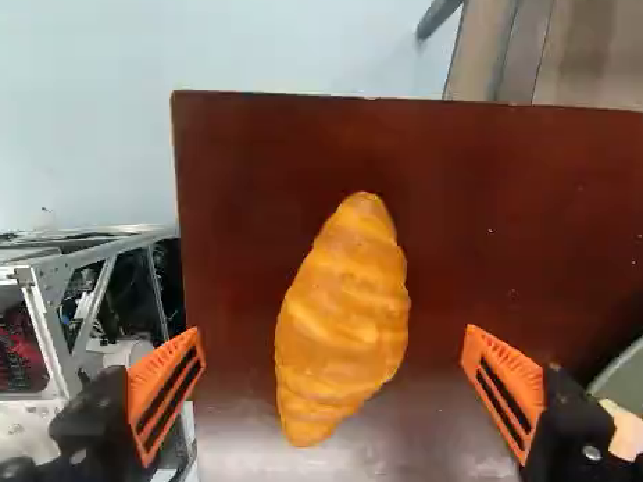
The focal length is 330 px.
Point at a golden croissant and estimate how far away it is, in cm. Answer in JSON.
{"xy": [342, 325], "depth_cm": 15.2}
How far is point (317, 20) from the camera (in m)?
0.808
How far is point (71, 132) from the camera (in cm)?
87.6
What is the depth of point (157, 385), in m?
0.134
